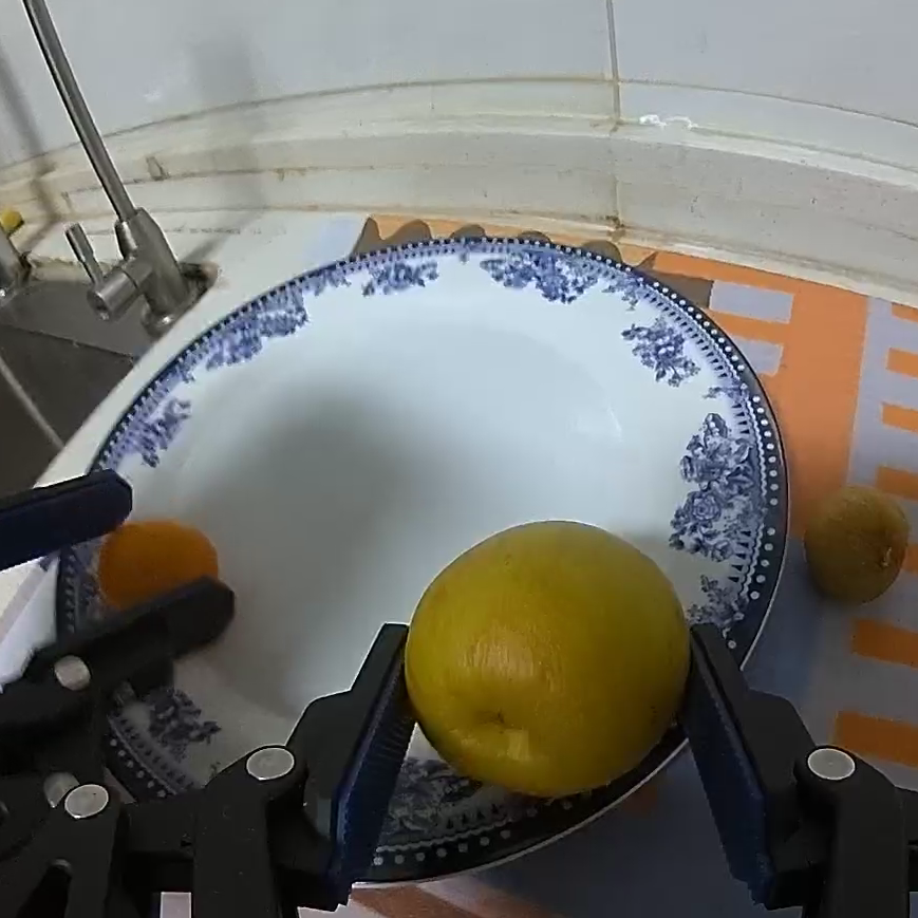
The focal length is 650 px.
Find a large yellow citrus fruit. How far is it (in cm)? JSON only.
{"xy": [547, 657], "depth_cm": 8.9}
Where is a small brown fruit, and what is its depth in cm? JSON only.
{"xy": [857, 546], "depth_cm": 13.5}
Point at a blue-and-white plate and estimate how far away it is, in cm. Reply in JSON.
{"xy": [709, 467], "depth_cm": 16.4}
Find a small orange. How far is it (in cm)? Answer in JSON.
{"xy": [156, 559], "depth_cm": 14.6}
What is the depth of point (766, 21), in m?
0.182
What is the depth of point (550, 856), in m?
0.118
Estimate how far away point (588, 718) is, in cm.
8.9
